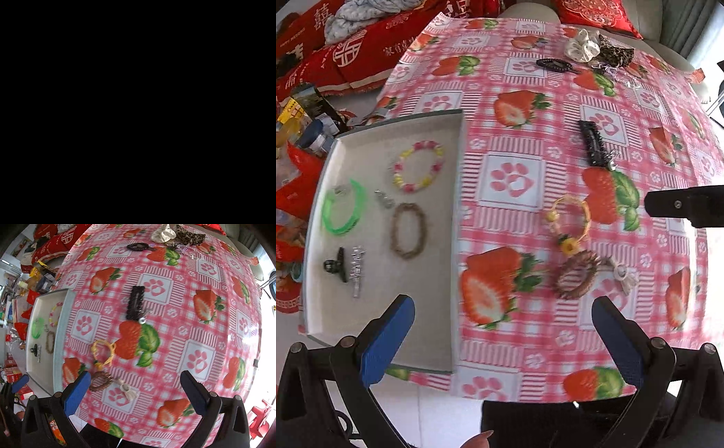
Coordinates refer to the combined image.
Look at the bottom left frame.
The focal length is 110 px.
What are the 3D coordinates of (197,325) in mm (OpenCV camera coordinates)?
(125, -32, 184)

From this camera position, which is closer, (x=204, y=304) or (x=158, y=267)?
(x=204, y=304)

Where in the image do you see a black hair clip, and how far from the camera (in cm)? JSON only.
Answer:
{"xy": [135, 303], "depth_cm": 20.0}

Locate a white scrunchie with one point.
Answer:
(164, 233)

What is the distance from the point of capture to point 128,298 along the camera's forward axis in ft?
0.694

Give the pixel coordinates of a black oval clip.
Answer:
[138, 246]

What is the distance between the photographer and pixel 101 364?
0.669 ft

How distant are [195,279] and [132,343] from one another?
0.693 ft

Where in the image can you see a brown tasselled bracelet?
(101, 381)

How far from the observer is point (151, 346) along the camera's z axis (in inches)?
7.76

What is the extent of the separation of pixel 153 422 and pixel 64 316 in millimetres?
325

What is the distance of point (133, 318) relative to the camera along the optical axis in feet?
0.660

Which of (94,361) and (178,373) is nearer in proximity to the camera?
(178,373)

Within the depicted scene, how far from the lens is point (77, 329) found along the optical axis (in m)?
0.227

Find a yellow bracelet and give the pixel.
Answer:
(103,351)

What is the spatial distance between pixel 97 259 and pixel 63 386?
38.6 cm

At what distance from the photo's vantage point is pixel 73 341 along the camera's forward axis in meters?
0.228

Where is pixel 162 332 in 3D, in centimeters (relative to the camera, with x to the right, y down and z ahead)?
(5.2, -1.8, 19.6)

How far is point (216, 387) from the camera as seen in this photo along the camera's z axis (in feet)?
0.542

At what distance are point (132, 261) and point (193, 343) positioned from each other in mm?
247

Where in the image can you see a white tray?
(43, 375)

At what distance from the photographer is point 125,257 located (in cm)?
22.0
